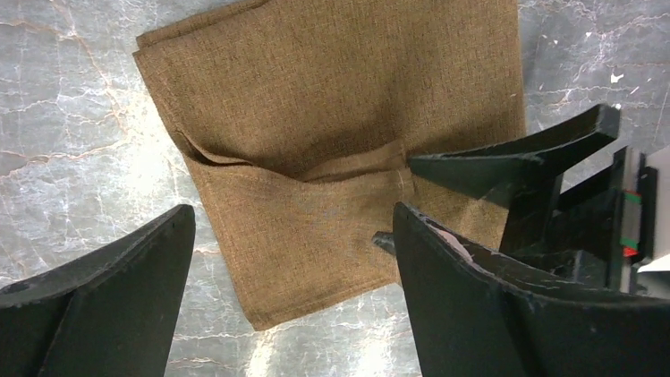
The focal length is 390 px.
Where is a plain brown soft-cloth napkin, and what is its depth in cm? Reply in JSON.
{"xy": [347, 72], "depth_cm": 24.8}
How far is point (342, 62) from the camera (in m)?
0.244
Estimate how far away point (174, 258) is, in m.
0.123
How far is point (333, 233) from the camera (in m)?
0.285
